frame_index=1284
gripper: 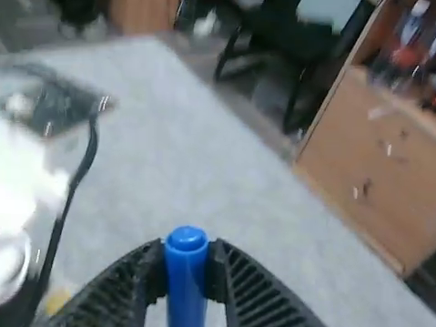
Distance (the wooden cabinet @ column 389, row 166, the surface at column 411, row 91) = 0.24 m.
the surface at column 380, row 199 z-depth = 1.33 m.
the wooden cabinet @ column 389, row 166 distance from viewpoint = 1.27 m.
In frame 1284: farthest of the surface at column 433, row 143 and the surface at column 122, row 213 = The surface at column 433, row 143.
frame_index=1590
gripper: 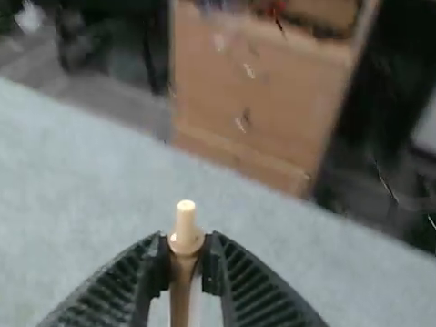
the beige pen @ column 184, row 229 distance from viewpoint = 0.13 m.
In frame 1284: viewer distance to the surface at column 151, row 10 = 2.22 m.
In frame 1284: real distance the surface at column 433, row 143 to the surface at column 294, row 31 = 0.90 m.
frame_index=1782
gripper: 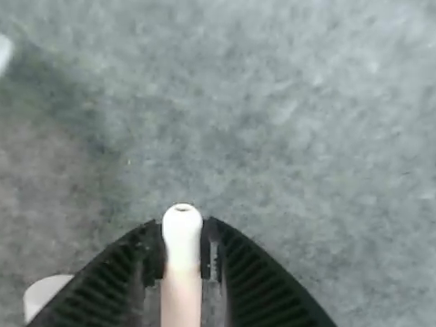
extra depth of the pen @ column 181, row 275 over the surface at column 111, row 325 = 0.04 m.
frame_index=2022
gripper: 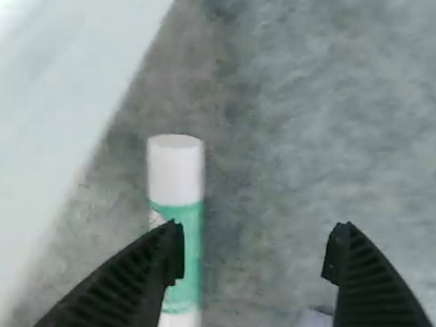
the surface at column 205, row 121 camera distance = 0.15 m.
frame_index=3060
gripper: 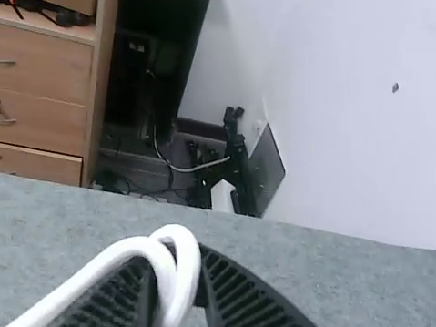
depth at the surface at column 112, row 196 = 0.49 m.
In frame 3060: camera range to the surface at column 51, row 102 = 1.21 m.
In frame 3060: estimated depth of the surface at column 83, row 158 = 1.34 m.
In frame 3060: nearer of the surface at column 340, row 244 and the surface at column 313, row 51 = The surface at column 340, row 244.
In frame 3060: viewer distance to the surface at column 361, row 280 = 0.49 m.
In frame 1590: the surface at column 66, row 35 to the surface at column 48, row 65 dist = 0.18 m.
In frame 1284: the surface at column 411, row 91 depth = 1.26 m.
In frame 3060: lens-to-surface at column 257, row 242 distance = 0.49 m.
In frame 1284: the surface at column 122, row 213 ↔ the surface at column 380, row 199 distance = 1.06 m.
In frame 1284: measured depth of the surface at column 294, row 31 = 1.83 m.
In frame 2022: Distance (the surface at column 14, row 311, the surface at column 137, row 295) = 0.12 m.
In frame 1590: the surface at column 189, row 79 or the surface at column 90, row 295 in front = The surface at column 90, row 295.
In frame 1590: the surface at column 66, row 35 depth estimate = 2.12 m.
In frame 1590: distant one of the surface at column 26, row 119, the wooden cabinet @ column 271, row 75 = The wooden cabinet @ column 271, row 75.
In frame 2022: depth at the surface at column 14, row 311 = 0.18 m.
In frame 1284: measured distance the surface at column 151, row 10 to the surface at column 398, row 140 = 1.53 m.
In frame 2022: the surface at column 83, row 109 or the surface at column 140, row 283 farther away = The surface at column 83, row 109.
